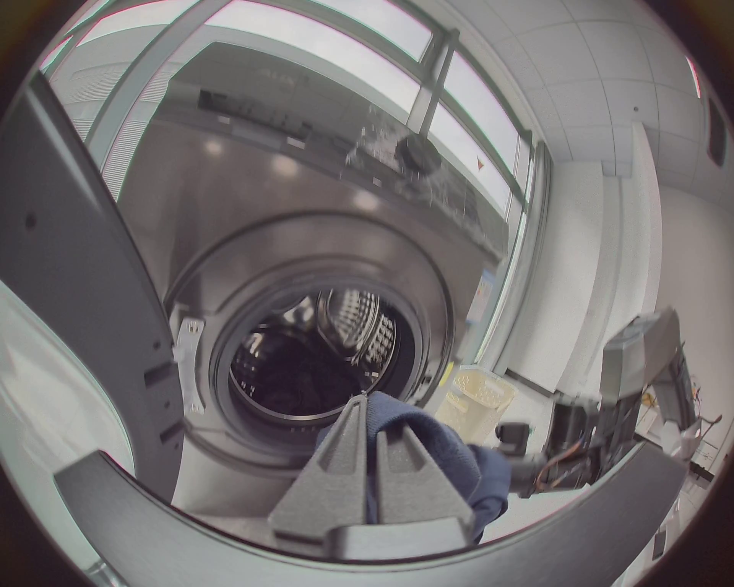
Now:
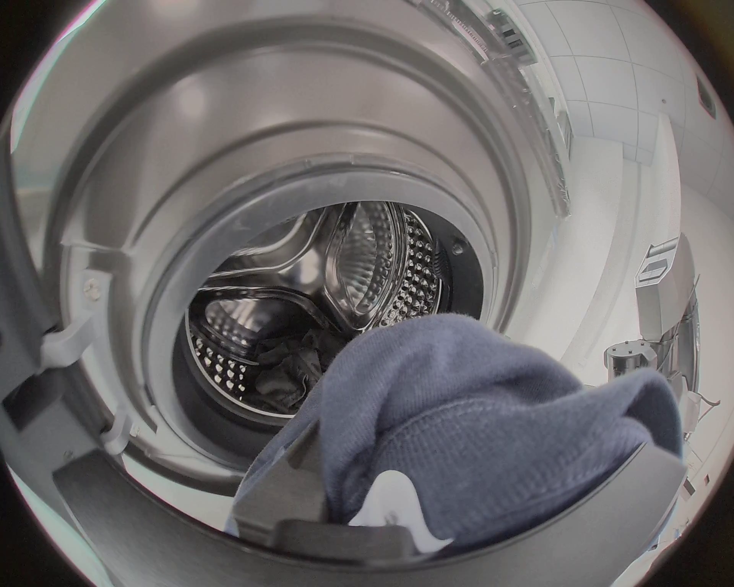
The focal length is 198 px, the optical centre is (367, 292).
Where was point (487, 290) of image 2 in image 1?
[415, 328]
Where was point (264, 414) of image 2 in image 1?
[270, 414]
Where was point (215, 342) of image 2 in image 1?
[233, 367]
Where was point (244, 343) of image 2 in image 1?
[253, 369]
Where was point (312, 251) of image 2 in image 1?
[308, 299]
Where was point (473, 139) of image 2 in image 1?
[386, 244]
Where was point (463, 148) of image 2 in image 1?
[379, 251]
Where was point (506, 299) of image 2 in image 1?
[442, 332]
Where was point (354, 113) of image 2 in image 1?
[315, 252]
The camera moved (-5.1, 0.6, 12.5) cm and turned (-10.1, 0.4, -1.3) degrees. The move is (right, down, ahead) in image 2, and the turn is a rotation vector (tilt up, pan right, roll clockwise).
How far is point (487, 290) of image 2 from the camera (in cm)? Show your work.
In image 1: (415, 328)
Lens distortion: too large to triangulate
Estimated depth: about 18.4 cm
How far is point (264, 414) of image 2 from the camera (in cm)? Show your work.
In image 1: (270, 414)
Lens distortion: too large to triangulate
Estimated depth: about 21.0 cm
